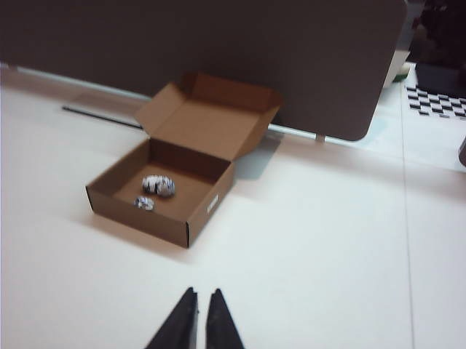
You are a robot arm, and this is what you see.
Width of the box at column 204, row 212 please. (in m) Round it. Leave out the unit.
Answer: 0.26
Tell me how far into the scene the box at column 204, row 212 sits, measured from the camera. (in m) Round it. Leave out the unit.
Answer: 0.58
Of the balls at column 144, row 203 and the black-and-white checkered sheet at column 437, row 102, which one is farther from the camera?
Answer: black-and-white checkered sheet
